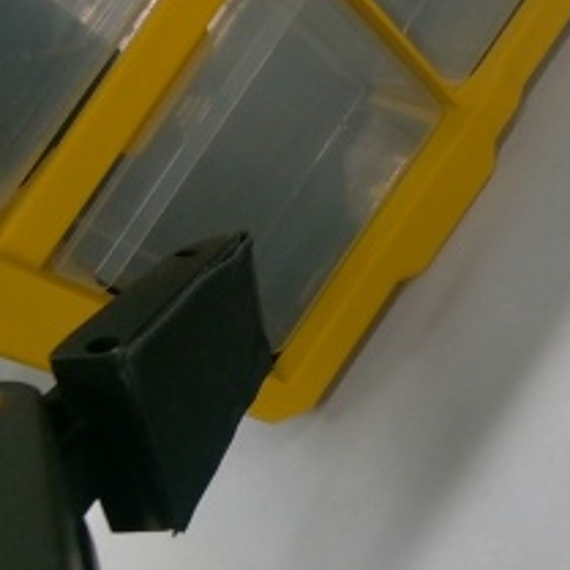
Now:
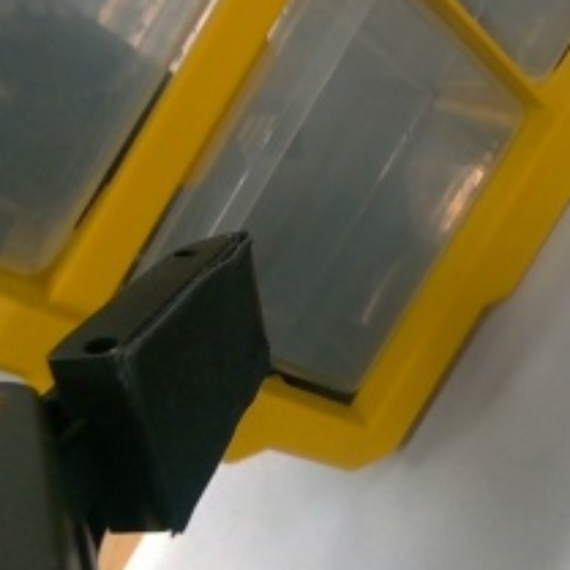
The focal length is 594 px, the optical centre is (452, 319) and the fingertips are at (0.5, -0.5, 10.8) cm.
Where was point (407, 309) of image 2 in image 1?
[331, 281]
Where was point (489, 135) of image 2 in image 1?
[411, 128]
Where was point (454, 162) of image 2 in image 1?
[380, 151]
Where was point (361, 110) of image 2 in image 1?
[293, 99]
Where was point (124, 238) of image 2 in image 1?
[67, 199]
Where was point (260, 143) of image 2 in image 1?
[195, 121]
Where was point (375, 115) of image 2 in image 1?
[306, 105]
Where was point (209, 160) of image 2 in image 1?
[149, 133]
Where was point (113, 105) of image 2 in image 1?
[60, 71]
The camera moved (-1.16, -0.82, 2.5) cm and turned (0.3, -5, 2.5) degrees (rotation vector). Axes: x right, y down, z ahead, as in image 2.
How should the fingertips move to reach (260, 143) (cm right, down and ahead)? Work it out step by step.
Match in image 1: (195, 121)
Lens distortion: small, but the point shifts too little to triangulate reliably
Estimated depth: about 14.8 cm
Right of the camera = (x - centre x) * depth / focal length = (260 - 452) * 14.8 / 594 = -4.8 cm
Down from the camera = (y - centre y) * depth / focal length = (143 - 319) * 14.8 / 594 = -4.4 cm
Offset = (right, down, depth) - fingertips = (-4.8, -4.4, 14.8) - (0.5, -0.5, 10.8) = (-5.3, -3.9, 4.0) cm
Between the fingers? no
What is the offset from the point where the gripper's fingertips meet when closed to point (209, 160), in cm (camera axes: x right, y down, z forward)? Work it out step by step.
Match in image 1: (149, 133)
Lens distortion: small
Corrected for the turn = (149, 133) rotated by (-0.3, 5, -2.5) degrees = (205, 155)
Parallax in y = 155 - 160 = -5 px, too small to triangulate
Estimated depth: about 14.4 cm
Right of the camera = (x - centre x) * depth / focal length = (209 - 452) * 14.4 / 594 = -5.9 cm
Down from the camera = (y - centre y) * depth / focal length = (160 - 319) * 14.4 / 594 = -3.9 cm
Offset = (right, down, depth) - fingertips = (-5.9, -3.9, 14.4) - (0.5, -0.5, 10.8) = (-6.4, -3.4, 3.6) cm
Between the fingers? no
